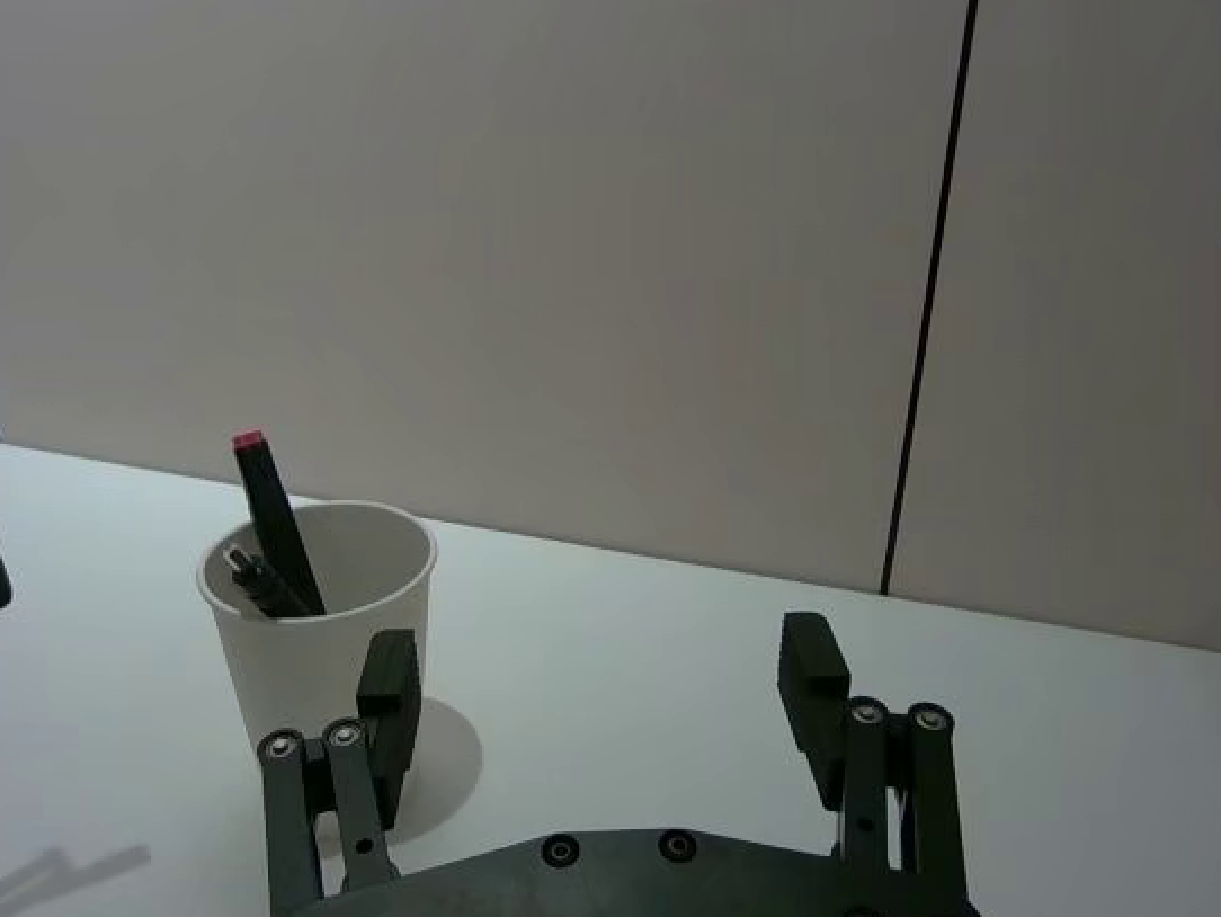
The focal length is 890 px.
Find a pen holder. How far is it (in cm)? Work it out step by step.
Position in the image: (296, 668)
Endpoints: (224, 648), (429, 580)
Span in the image = √((429 - 224)² + (648 - 580)²) = 216 px
True span ≈ 7.6 cm
Depth = focal length × true span / span in the image = 890 × 7.6 / 216 = 31.3 cm
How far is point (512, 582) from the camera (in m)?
0.543
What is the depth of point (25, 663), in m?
0.454
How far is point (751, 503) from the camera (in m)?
0.549
